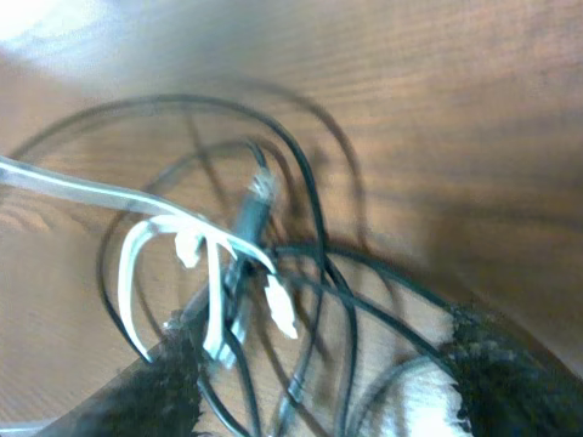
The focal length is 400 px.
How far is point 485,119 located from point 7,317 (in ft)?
1.437

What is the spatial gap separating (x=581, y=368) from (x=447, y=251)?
2.26 inches

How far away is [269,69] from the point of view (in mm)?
242

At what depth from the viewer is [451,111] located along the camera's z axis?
16.6 centimetres

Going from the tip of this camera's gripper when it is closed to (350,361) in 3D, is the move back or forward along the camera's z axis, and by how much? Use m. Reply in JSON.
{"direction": "forward", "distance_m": 0.075}

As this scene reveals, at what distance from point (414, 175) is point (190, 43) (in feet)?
0.718

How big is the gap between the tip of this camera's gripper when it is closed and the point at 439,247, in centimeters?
8.7

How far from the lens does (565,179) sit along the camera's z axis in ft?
0.444

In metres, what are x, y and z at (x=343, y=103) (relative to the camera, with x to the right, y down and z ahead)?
(0.027, -0.059, 0.203)

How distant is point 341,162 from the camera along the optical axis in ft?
0.640

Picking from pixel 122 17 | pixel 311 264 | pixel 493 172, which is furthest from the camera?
pixel 122 17

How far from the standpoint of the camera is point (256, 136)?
236 millimetres

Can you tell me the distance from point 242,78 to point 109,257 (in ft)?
0.544

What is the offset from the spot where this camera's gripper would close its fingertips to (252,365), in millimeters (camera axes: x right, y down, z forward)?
(-24, 40, 106)

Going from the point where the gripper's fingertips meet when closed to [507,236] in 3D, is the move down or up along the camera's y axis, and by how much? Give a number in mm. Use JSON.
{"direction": "up", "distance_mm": 28}

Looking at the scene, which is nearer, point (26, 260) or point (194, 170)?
point (194, 170)

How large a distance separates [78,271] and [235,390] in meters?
0.194

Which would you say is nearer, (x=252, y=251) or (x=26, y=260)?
(x=252, y=251)

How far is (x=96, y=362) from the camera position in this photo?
0.282m

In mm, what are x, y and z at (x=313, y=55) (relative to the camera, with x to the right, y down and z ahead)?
(13, -93, 222)

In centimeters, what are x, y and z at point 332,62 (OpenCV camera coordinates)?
(2.2, -8.5, 21.3)

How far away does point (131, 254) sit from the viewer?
0.938 ft

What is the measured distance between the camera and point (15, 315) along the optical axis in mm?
378

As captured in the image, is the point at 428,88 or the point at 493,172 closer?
the point at 493,172

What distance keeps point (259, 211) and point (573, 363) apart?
145mm

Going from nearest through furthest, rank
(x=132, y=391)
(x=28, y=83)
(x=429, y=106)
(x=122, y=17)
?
(x=132, y=391) < (x=429, y=106) < (x=122, y=17) < (x=28, y=83)

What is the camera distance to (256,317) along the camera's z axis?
206 millimetres
